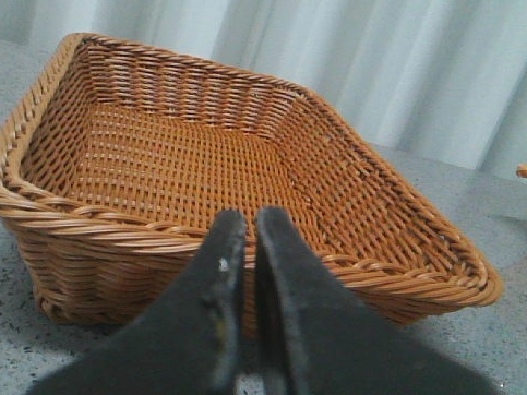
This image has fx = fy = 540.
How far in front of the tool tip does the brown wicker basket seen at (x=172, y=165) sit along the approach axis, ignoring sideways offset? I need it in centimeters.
approx. 26.3 centimeters

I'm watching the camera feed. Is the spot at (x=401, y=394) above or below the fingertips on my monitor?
below

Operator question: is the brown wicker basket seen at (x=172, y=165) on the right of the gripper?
no

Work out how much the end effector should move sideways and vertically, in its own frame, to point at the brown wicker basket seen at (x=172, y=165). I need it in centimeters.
left: 5.3 centimeters, down: 9.8 centimeters

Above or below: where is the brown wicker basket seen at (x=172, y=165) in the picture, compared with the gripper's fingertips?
above

